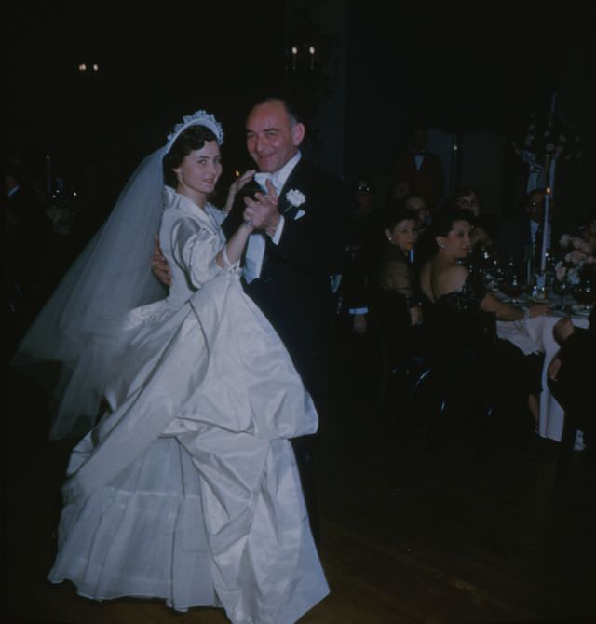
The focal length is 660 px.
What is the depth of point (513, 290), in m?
3.668
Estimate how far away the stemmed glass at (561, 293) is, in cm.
365.8
